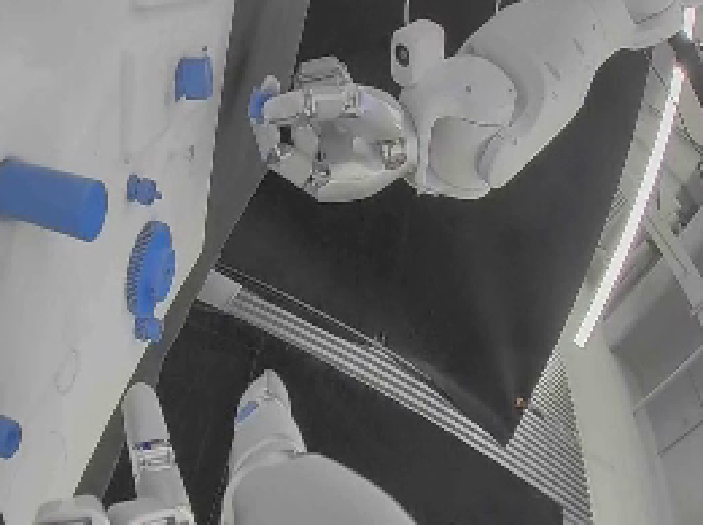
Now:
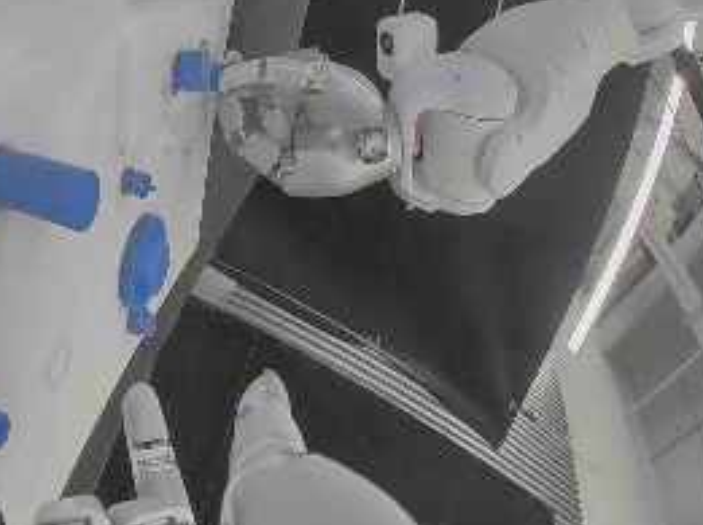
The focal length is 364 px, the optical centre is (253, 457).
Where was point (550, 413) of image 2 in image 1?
[558, 408]
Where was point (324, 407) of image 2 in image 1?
[329, 408]
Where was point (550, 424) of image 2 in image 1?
[558, 419]
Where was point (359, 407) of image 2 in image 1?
[366, 408]
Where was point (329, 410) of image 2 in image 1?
[335, 411]
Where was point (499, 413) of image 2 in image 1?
[506, 410]
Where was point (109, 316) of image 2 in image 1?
[116, 323]
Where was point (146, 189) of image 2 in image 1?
[152, 197]
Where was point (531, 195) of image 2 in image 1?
[535, 190]
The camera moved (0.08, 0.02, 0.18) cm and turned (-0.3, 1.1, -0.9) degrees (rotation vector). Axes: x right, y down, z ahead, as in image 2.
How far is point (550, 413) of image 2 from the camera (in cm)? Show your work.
In image 1: (558, 408)
Lens distortion: too large to triangulate
Depth ≈ 154.4 cm
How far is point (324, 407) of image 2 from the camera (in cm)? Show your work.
In image 1: (329, 408)
Lens distortion: too large to triangulate
Depth ≈ 113.7 cm
